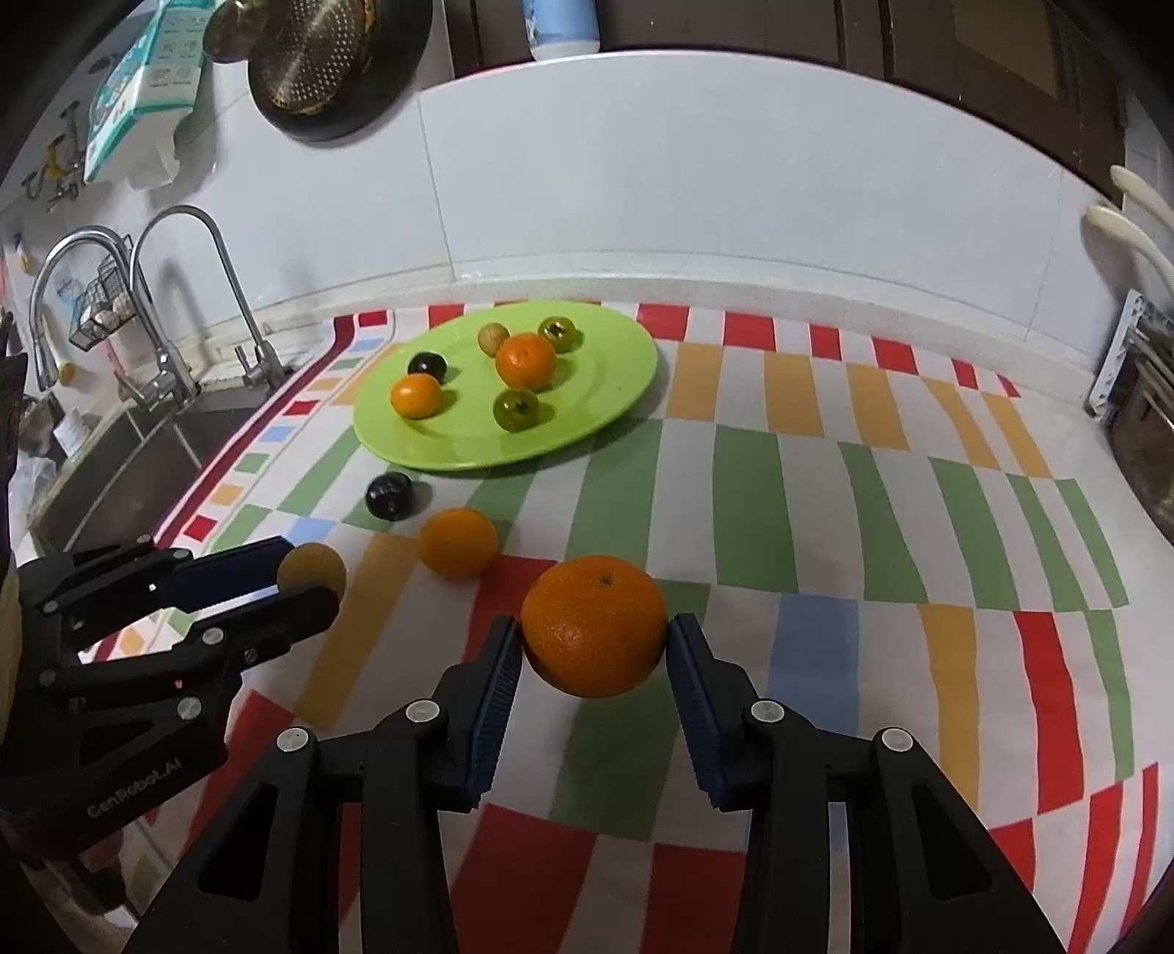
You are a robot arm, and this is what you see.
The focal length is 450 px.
Can you see whether the small orange near x=527, y=359 or the large orange near x=593, y=614 is farther from the camera?

small orange

hey which is further back, the green plate near x=609, y=369 or the striped cloth near x=866, y=525

green plate

What's the grasp width for the large orange near x=593, y=614 (meters)? Just the number.

0.037

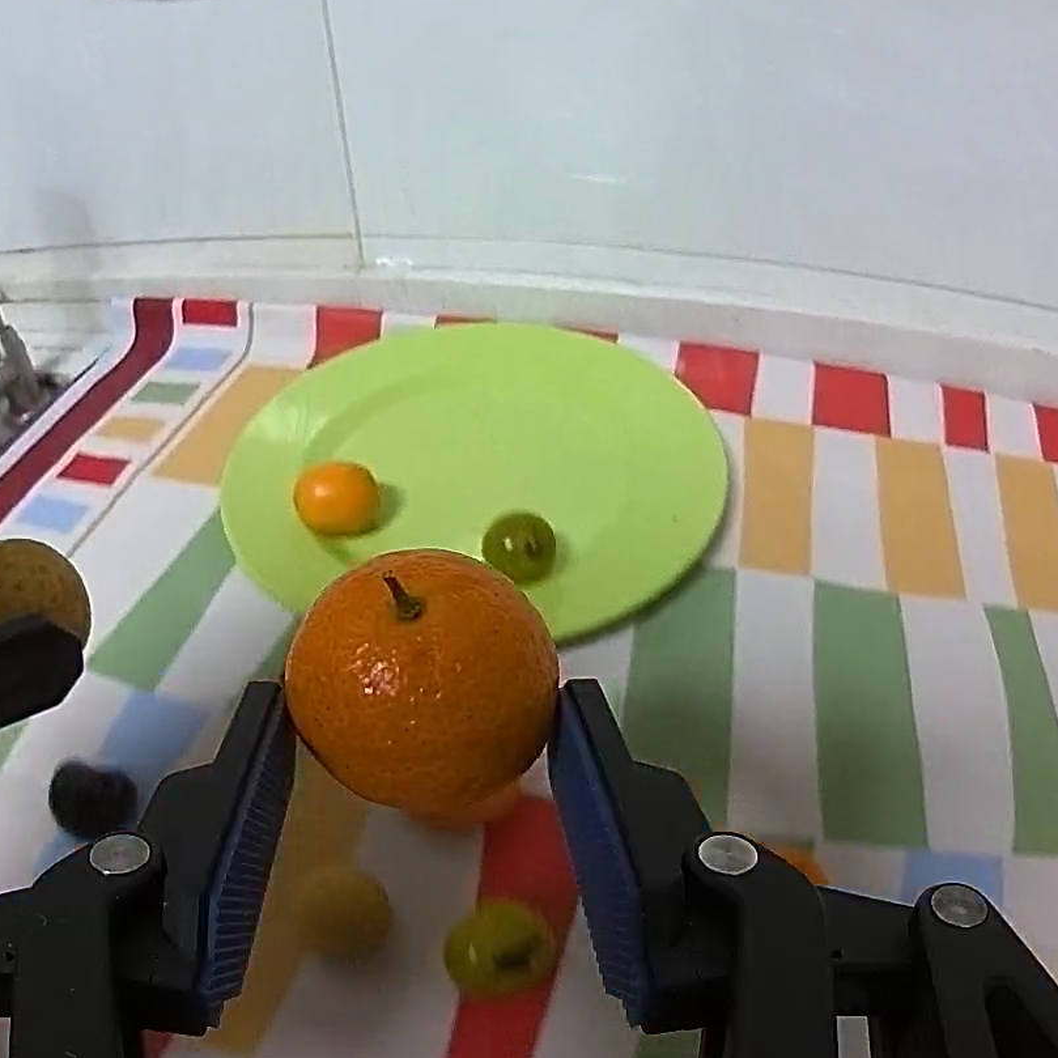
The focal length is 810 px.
Can you see whether the green tomato-like fruit near x=522, y=539 or the green plate near x=471, y=421 is farther from the camera?

green plate

